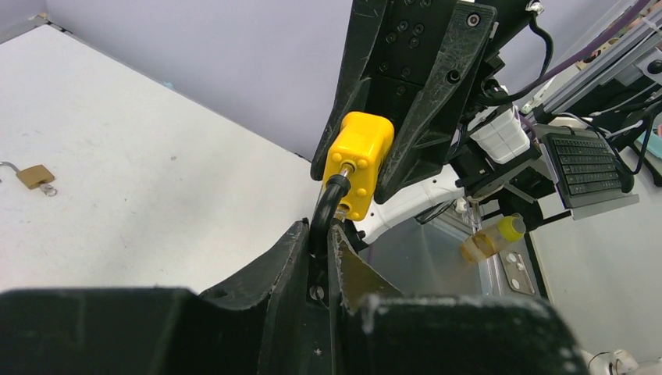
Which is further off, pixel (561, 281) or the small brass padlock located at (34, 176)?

Pixel (561, 281) is further away.

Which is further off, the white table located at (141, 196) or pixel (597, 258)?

Pixel (597, 258) is further away.

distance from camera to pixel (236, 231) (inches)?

Maybe 25.8in.

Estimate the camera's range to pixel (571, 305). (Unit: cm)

Roughly 224.7cm.

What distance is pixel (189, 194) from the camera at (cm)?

The camera is 65.3cm from pixel (189, 194).

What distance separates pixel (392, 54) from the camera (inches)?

Maybe 8.4in.

